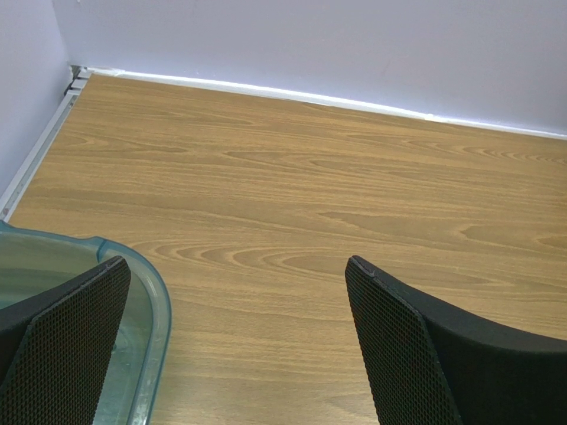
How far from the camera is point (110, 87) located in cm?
57.7

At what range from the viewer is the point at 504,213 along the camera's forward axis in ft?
1.83

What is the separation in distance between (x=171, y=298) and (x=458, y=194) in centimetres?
42.1

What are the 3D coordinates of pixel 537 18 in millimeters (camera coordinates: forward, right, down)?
(569, 353, -273)

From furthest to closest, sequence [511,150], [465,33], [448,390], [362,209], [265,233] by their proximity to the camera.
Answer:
[511,150] → [465,33] → [362,209] → [265,233] → [448,390]

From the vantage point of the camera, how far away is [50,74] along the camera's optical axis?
0.55 m

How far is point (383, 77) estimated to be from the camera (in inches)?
24.89

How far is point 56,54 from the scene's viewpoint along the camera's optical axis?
0.56 meters

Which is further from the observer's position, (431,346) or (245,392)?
(245,392)

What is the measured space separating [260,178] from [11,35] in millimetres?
358

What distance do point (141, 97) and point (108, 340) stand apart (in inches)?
20.73

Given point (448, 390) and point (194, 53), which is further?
point (194, 53)

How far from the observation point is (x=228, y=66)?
612 millimetres

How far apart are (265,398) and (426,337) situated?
0.983 ft

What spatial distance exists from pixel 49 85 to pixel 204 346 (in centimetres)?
46.1

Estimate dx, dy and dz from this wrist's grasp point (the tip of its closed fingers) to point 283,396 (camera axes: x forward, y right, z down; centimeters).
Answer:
(20.1, 1.8, 14.8)

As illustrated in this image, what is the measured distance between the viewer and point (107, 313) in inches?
4.77

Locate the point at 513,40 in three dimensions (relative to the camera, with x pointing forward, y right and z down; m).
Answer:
(0.591, 0.335, -0.252)

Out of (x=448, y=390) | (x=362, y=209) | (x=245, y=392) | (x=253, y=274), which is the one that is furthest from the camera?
(x=362, y=209)

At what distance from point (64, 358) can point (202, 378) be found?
275mm

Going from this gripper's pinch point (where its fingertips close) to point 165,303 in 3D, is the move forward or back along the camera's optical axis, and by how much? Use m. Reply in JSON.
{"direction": "forward", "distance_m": 0.152}

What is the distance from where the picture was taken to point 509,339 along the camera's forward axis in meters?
0.07

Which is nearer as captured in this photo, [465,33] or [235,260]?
[235,260]

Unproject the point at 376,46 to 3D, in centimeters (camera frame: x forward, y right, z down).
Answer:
(59.5, 13.9, -25.0)

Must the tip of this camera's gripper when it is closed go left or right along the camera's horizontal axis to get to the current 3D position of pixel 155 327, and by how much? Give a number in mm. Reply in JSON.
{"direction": "left", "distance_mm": 82}

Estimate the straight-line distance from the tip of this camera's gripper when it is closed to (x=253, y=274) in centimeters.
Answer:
27.8

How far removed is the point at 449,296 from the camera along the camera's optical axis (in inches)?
17.84
